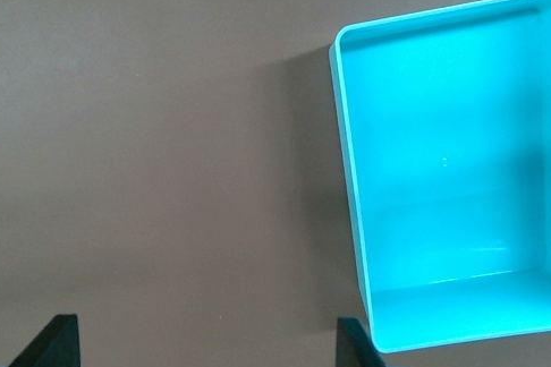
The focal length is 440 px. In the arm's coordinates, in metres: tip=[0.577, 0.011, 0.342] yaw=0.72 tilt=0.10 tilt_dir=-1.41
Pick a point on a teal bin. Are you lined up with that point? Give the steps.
Teal bin: pixel (468, 103)
Spot straight below the gripper: (244, 159)
Offset right in the image: about 0.246 m
Offset up in the image: about 0.061 m
Image right, in the arm's axes = (cos(yaw), sin(yaw)) = (cos(0.72), sin(0.72)) = (0.752, 0.659)
Image up, in the arm's axes = (-sin(yaw), cos(yaw)) = (-0.659, 0.752)
Move = offset right * image right + offset up * image up = 0.246 * (0.752, 0.659) + 0.061 * (-0.659, 0.752) = (0.145, 0.208) m
Target = tip + move = (0.577, 0.011) + (0.145, 0.208) = (0.722, 0.219) m
Distance to move = sqrt(0.145^2 + 0.208^2) = 0.254 m
Lined up (within 0.02 m)? 0.254 >= 0.02, so no
